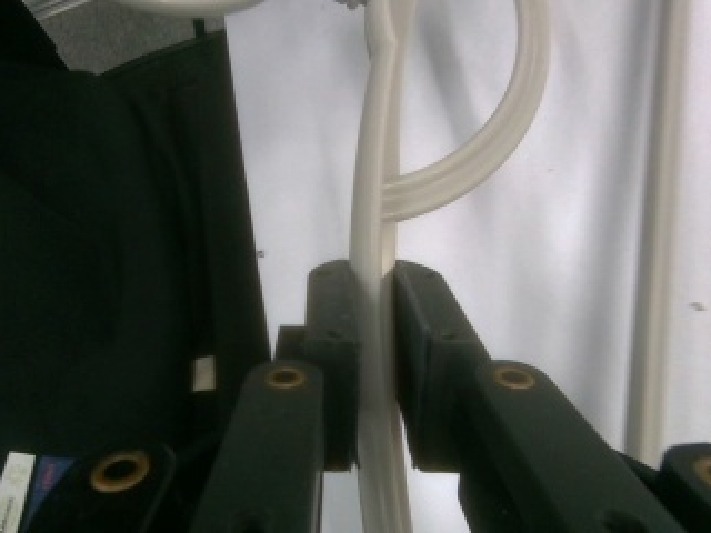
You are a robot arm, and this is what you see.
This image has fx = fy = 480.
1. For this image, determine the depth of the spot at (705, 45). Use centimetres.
It's 18.5 cm away.
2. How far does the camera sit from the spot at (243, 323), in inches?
About 7.7 in from the camera.
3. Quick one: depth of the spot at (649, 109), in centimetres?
The spot at (649, 109) sits about 18.1 cm away.
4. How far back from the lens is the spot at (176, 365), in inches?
8.7 in, roughly.
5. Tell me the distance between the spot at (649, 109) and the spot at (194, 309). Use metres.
They're about 0.207 m apart.
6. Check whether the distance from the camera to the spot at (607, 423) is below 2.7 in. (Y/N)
N
